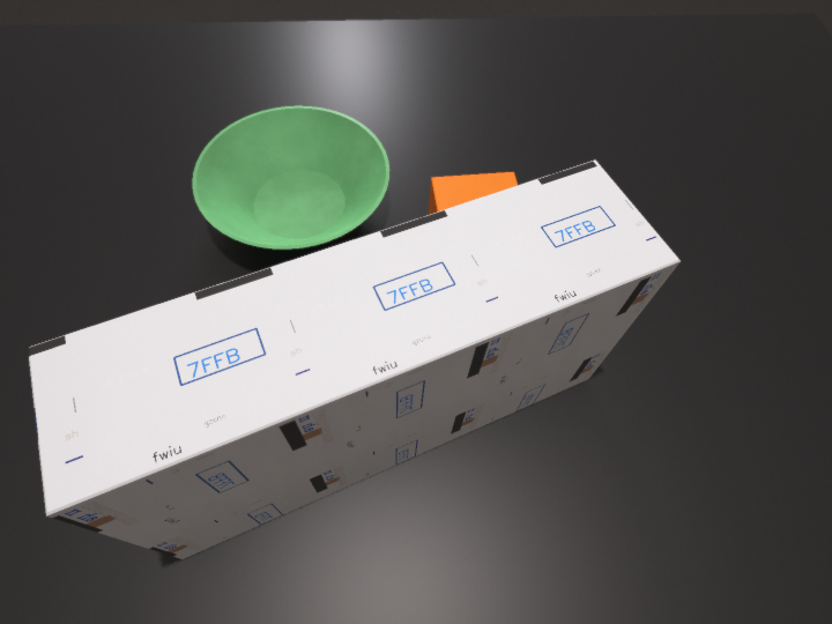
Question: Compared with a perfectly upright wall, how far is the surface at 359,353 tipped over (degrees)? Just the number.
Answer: 90

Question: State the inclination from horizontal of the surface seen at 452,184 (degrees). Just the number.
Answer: 0

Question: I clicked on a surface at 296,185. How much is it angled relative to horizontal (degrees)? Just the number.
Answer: 0

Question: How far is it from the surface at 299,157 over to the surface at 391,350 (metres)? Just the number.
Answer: 0.27

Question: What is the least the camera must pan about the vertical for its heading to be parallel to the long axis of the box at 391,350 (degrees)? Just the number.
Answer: 62

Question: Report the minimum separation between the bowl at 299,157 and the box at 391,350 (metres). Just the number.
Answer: 0.07

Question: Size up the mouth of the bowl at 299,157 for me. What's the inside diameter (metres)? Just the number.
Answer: 0.13

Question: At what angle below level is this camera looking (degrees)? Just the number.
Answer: 60

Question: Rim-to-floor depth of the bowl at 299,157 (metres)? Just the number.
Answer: 0.03

